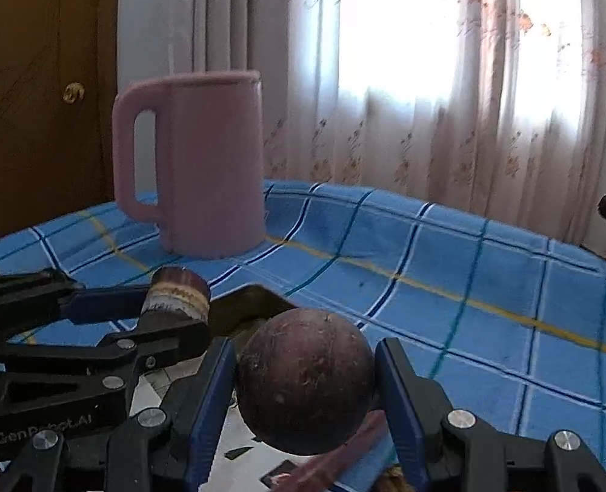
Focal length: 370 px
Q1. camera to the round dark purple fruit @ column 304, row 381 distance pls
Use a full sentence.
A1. The distance from the camera to the round dark purple fruit @ column 304, row 381 is 98 mm.

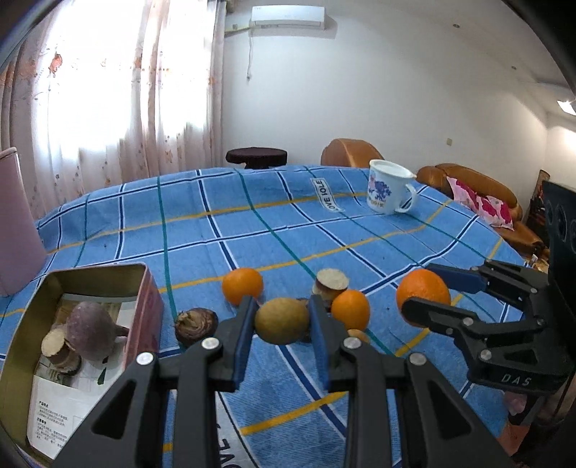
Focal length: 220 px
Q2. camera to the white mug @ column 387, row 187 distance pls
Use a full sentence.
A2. The distance from the camera to the white mug @ column 387, row 187 is 389 mm.

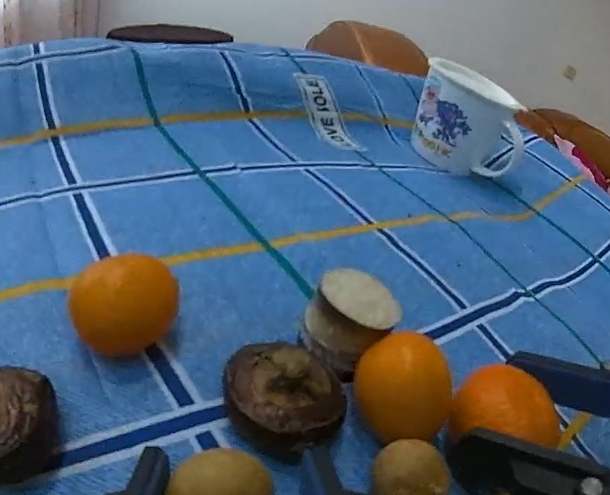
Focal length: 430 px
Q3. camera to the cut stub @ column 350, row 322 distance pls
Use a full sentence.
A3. The distance from the camera to the cut stub @ column 350, row 322 is 146 mm.

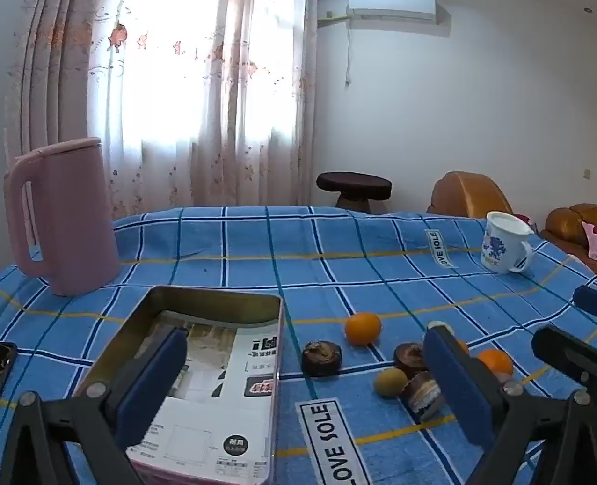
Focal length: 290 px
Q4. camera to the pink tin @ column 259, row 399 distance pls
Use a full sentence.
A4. The distance from the camera to the pink tin @ column 259, row 399 is 214 mm.

